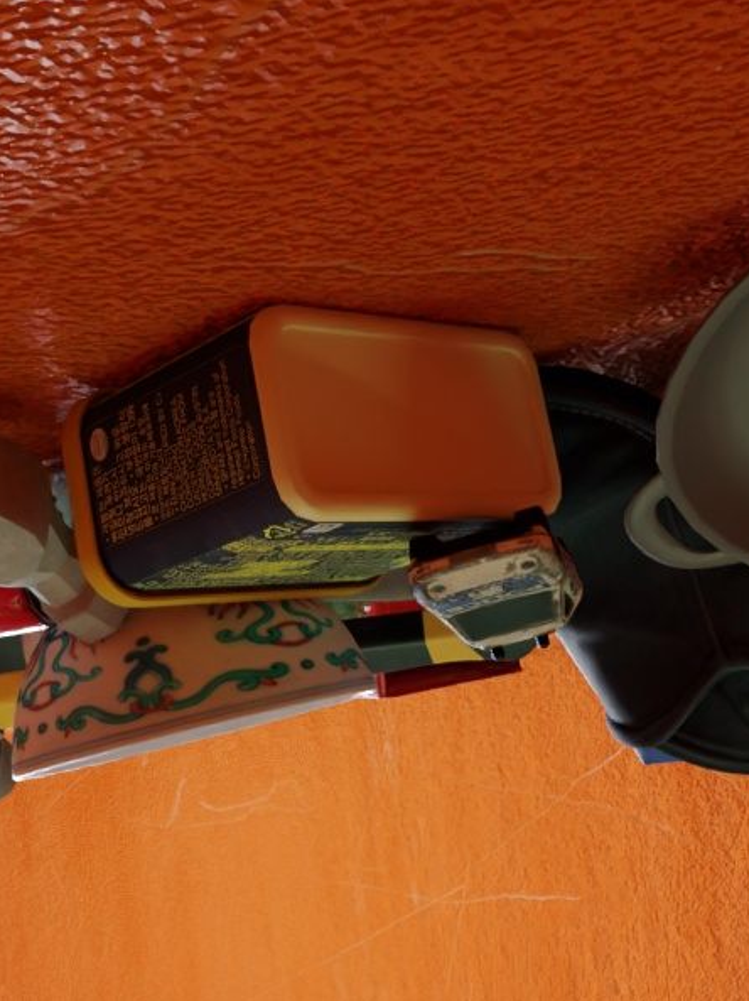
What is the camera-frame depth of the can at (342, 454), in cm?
52.6
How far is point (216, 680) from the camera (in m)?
0.57
